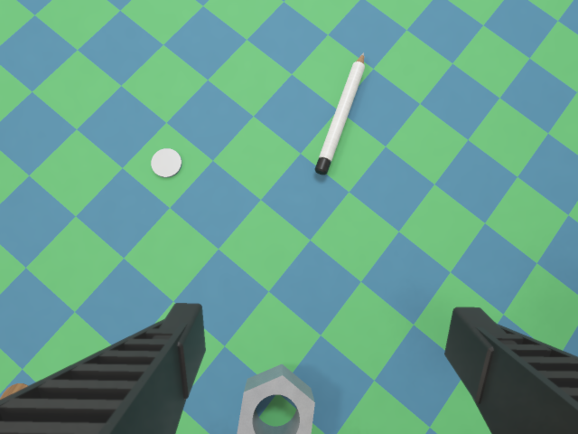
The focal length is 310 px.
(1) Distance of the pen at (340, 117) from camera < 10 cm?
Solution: no
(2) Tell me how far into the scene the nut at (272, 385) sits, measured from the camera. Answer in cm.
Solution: Depth: 16.4 cm.
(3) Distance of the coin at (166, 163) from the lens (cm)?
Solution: The coin at (166, 163) sits about 20.0 cm away.
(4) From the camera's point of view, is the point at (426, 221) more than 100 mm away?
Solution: yes
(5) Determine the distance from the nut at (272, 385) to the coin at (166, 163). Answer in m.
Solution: 0.149 m or so.
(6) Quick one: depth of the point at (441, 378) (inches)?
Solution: About 7.4 in.
